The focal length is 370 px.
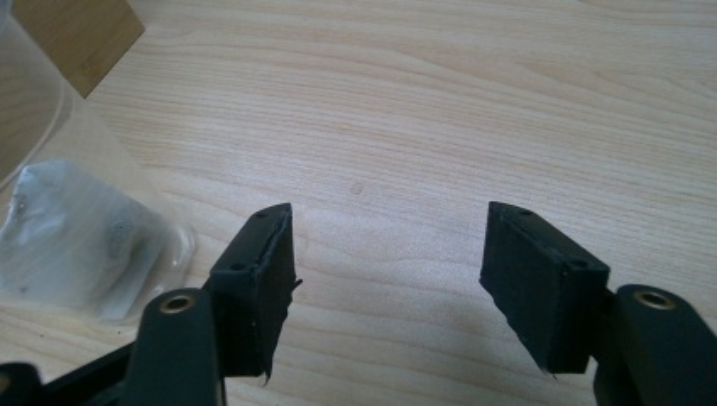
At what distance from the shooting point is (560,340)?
7.0 cm

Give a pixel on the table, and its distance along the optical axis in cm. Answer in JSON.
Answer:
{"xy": [474, 102], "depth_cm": 16.9}

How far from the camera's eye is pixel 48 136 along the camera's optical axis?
187mm

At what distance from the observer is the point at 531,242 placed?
7.7 centimetres

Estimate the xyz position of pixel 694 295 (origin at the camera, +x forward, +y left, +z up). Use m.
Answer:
(0.118, -0.109, -0.030)

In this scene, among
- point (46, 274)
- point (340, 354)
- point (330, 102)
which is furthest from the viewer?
point (330, 102)

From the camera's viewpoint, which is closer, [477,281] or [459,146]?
[477,281]

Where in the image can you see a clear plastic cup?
(75, 222)

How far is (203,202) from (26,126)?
0.342 ft

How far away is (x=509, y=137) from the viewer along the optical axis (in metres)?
0.157

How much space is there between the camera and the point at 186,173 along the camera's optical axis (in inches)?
6.58

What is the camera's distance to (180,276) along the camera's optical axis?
14.0 cm

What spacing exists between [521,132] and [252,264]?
5.22 inches

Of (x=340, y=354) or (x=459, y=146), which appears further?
(x=459, y=146)

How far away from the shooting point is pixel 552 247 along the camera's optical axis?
73 mm

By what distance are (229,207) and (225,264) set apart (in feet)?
0.299

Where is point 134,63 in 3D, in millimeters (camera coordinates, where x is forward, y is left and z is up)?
(214, 131, 82)

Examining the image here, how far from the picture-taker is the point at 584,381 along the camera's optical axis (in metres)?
0.099

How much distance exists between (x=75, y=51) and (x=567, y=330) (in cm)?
24.8
